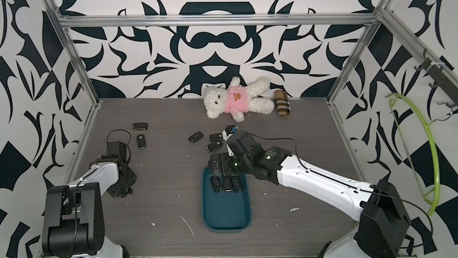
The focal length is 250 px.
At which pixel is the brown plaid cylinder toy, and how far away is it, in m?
(283, 105), 1.156 m
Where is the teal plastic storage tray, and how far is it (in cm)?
(229, 211), 87.5 cm
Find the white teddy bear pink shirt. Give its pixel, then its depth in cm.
(236, 100), 111.7 cm
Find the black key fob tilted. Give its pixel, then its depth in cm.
(195, 137), 106.3 cm
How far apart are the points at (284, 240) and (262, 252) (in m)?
0.09
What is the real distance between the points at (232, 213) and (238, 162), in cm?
26.1
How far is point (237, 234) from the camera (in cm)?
83.7
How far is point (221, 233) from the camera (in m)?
0.84
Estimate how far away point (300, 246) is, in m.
0.81
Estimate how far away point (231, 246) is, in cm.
81.1
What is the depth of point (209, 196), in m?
0.92
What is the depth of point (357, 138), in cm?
109.5
